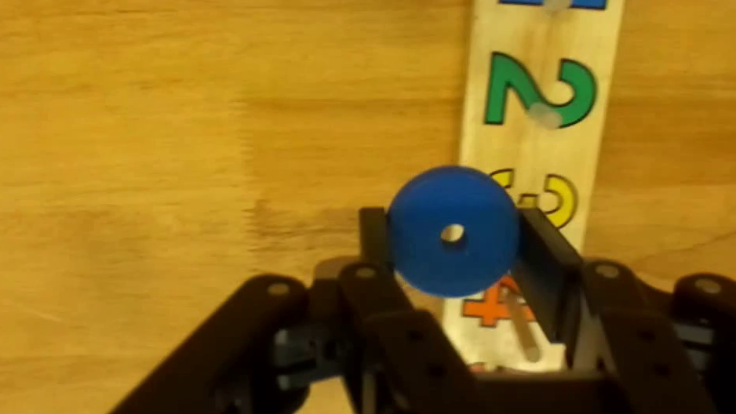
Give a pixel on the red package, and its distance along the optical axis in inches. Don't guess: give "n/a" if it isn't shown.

n/a

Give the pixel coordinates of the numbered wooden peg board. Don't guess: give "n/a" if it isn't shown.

x=581, y=35

